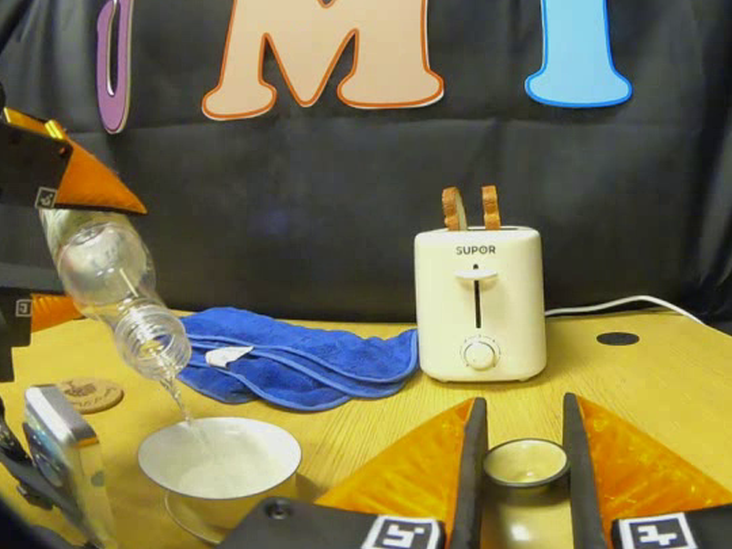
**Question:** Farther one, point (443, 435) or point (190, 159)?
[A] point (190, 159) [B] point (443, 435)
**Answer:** A

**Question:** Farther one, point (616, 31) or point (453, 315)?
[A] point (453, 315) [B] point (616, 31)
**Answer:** B

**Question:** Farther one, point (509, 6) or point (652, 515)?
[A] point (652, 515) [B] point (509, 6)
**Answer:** B

